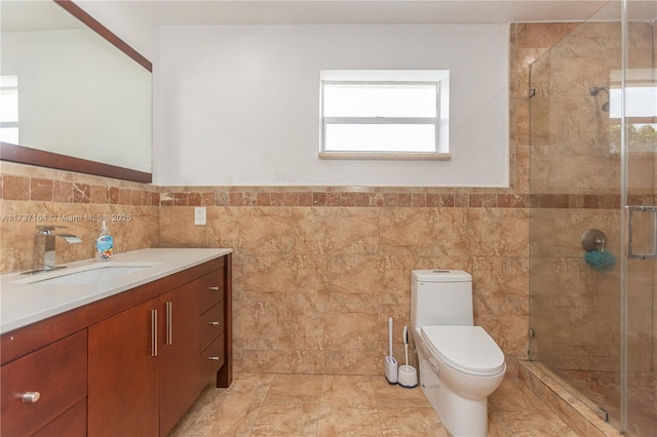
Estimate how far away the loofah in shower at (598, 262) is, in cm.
178.6
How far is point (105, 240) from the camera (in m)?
1.662
